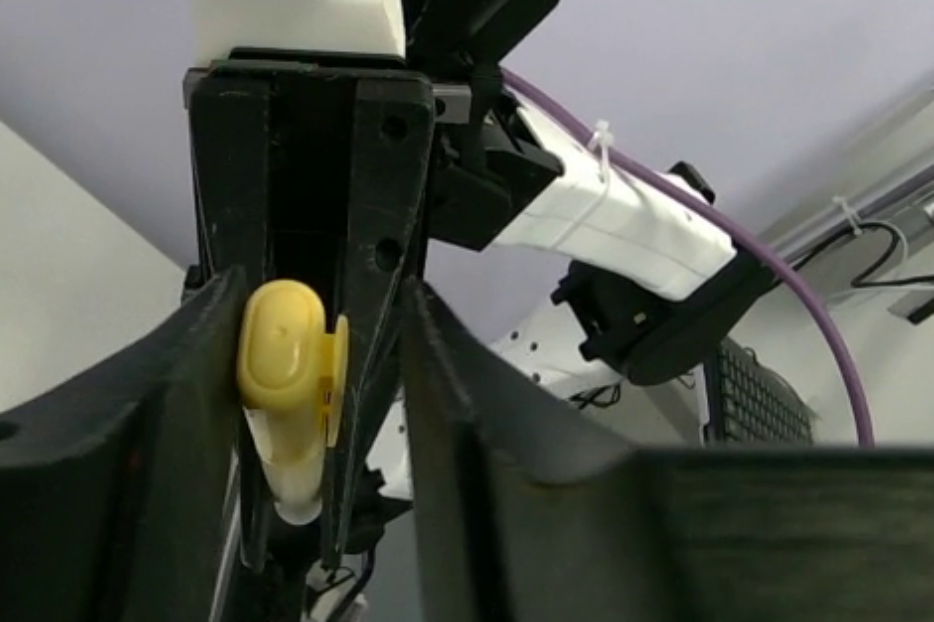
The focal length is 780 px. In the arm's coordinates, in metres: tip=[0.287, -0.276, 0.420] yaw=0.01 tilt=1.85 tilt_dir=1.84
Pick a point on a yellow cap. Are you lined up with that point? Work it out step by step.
Yellow cap: pixel (285, 350)
Spot straight below the gripper: below the picture
Error right in the picture ≈ -0.006 m
Error up in the picture ≈ -0.021 m (measured in the arm's xy plane; from this camera angle, the point appears above the landing spot)
Picture right, in the arm's axes = (cos(yaw), sin(yaw)) = (cos(0.01), sin(0.01)) = (1.000, 0.010)
Picture up, in the arm's axes = (-sin(yaw), cos(yaw)) = (-0.010, 1.000)
Move = error right * picture right + error up * picture up = -0.006 * (1.000, 0.010) + (-0.021) * (-0.010, 1.000) = (-0.006, -0.021) m
Target = tip + move = (0.287, -0.276) + (-0.006, -0.021) = (0.281, -0.297) m
Distance to move = sqrt((-0.006)^2 + (-0.021)^2) = 0.022 m
Lined up (within 0.02 m)? 0.022 >= 0.02, so no
